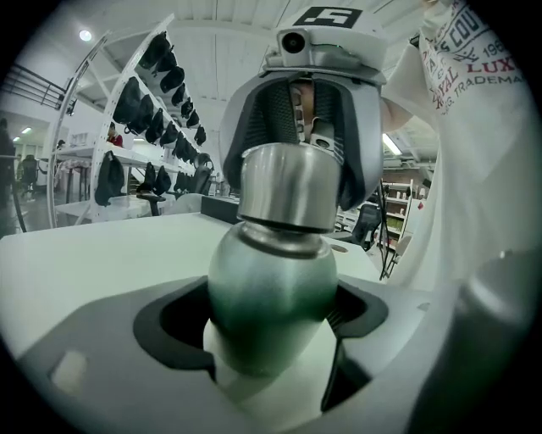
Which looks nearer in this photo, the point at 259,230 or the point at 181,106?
the point at 259,230

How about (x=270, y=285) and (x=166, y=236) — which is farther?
(x=166, y=236)

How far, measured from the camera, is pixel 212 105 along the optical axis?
7.871ft

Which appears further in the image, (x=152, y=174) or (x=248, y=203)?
(x=152, y=174)

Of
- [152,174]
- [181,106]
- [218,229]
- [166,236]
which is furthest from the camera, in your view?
[181,106]

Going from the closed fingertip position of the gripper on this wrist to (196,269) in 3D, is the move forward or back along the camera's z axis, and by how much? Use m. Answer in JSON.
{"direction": "forward", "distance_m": 0.054}

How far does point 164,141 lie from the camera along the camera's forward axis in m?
0.845

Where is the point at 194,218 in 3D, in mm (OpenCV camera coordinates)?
(-256, 17, 407)

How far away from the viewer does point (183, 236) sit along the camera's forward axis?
255mm

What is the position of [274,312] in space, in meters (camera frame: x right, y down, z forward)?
(0.004, 0.060, 0.066)

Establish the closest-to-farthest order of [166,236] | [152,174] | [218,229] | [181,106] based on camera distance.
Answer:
[166,236] < [218,229] < [152,174] < [181,106]

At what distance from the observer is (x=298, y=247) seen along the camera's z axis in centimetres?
7.4

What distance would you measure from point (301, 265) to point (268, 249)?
0.023 m

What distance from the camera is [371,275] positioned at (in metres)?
0.213

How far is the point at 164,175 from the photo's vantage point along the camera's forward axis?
3.094 ft

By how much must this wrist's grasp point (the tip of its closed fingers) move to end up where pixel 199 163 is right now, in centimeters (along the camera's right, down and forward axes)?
(-59.5, -48.3, 86.4)

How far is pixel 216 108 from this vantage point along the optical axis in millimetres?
2515

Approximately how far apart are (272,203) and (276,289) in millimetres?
50

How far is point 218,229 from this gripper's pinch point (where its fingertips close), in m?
0.284

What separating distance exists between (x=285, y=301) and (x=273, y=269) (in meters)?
0.022

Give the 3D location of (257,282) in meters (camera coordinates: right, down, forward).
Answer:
(-0.006, 0.040, 0.068)

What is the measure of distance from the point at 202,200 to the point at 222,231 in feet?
0.695

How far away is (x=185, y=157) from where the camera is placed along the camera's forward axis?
140.0 cm

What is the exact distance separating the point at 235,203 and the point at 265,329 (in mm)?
378

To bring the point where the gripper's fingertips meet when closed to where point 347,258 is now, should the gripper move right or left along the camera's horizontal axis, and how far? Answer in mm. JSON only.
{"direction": "right", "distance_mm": 199}

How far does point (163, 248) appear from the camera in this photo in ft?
0.622

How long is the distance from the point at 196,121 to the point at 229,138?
1.981m
